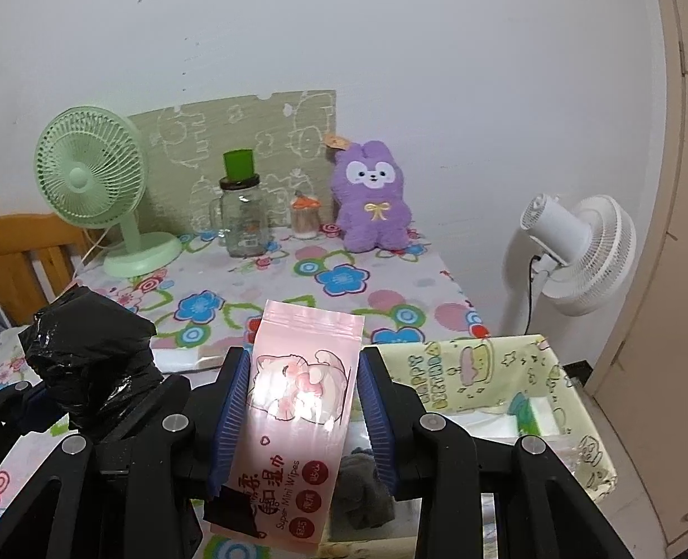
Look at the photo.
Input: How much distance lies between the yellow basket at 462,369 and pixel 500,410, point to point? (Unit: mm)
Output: Measured point to point, the yellow basket at 462,369 and pixel 500,410 are 81 mm apart.
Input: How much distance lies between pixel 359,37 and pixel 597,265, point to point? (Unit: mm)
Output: Measured point to point, pixel 359,37 and pixel 597,265 are 651 mm apart.
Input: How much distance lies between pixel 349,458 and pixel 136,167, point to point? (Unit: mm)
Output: Measured point to point, pixel 349,458 and pixel 136,167 are 500 mm apart.
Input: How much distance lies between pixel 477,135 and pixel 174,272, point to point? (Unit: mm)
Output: Measured point to point, pixel 477,135 and pixel 174,272 are 684 mm apart.
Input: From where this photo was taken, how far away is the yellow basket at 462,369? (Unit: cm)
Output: In this image, the depth of the yellow basket at 462,369 is roughly 26.5 cm.
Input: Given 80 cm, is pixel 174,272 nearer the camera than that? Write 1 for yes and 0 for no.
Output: 1
